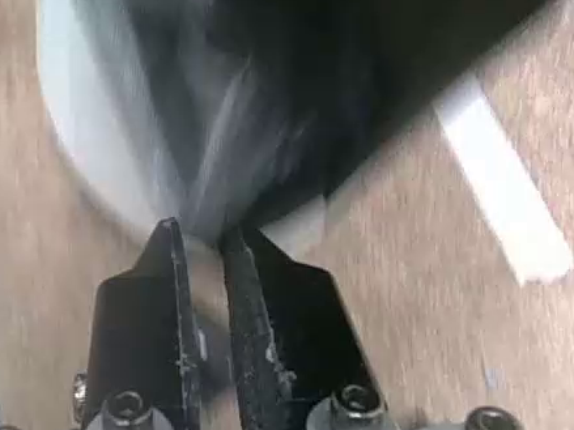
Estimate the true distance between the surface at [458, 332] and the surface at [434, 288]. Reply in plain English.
About 2.4 cm.
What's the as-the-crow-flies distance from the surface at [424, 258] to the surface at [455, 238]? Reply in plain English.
The distance is about 2.9 cm.
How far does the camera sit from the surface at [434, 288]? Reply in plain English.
Roughly 42.1 cm.
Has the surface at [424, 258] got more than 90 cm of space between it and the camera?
No
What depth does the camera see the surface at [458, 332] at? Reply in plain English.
About 41.4 cm.
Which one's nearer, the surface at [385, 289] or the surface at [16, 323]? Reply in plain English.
It's the surface at [16, 323].
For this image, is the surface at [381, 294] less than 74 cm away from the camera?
Yes
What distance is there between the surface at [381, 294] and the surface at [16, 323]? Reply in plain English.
Approximately 21.8 cm.
